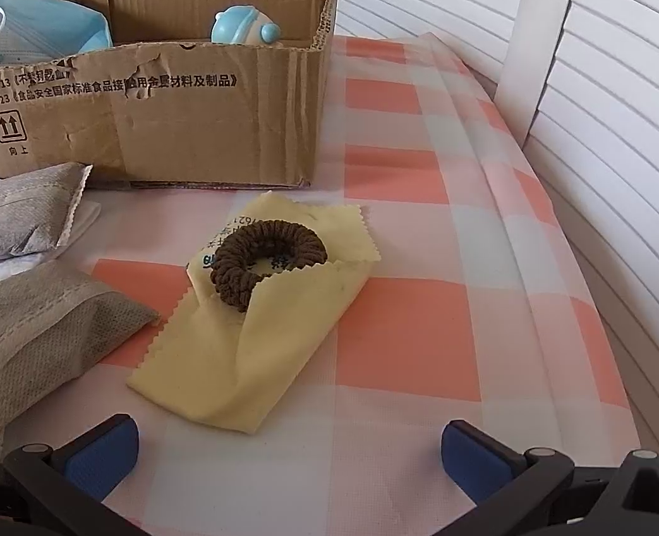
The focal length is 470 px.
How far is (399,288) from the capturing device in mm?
201

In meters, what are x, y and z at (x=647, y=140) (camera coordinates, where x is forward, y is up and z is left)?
(0.265, 0.093, -0.221)

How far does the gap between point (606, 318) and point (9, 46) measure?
19.90 inches

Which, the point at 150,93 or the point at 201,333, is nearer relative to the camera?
the point at 201,333

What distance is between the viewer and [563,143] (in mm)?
342

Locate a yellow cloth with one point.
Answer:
(257, 347)

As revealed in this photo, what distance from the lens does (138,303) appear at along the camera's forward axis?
0.176m

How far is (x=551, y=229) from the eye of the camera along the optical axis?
0.247 m

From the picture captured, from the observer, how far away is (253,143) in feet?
0.725

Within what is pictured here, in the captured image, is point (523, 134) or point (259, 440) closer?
point (259, 440)

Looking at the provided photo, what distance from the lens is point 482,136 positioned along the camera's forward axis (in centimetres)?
31.7

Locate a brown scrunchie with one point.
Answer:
(270, 259)

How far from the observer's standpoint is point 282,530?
12.4cm

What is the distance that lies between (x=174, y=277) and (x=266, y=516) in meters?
0.112

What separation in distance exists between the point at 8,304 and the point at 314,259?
123mm

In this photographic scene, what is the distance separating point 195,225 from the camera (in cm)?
22.5

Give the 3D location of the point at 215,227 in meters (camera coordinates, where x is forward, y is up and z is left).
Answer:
(0.225, 0.020, 0.055)

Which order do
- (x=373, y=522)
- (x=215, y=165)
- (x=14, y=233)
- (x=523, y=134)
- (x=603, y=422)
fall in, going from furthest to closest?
1. (x=523, y=134)
2. (x=215, y=165)
3. (x=14, y=233)
4. (x=603, y=422)
5. (x=373, y=522)

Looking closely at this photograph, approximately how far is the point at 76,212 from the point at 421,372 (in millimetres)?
182
